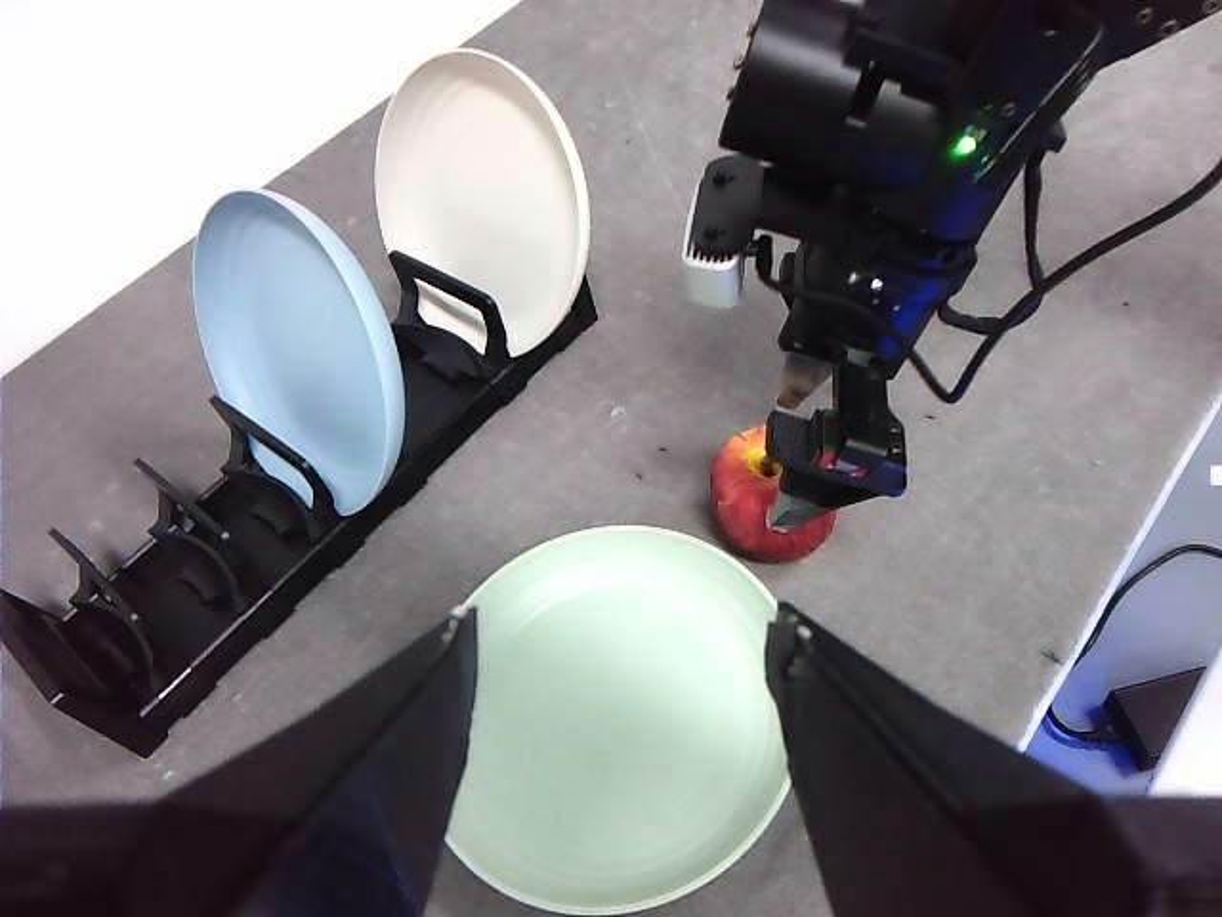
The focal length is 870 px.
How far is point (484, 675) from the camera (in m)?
0.483
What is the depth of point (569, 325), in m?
0.627
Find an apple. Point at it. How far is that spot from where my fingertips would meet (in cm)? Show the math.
Where the fingertips would meet: at (624, 635), depth ~ 13.3 cm
Apple: at (745, 478), depth ~ 46.2 cm
Forward = object depth - fingertip depth = 46.2 - 13.3 = 32.9 cm
Right of the fingertips ~ 6.4 cm
Down from the fingertips ~ -1.7 cm
Straight-line distance = sqrt(forward**2 + right**2 + down**2) = sqrt(32.9**2 + 6.4**2 + (-1.7)**2) = 33.6 cm
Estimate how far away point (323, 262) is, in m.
0.497
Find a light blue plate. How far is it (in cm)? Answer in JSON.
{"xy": [294, 329], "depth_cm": 54.3}
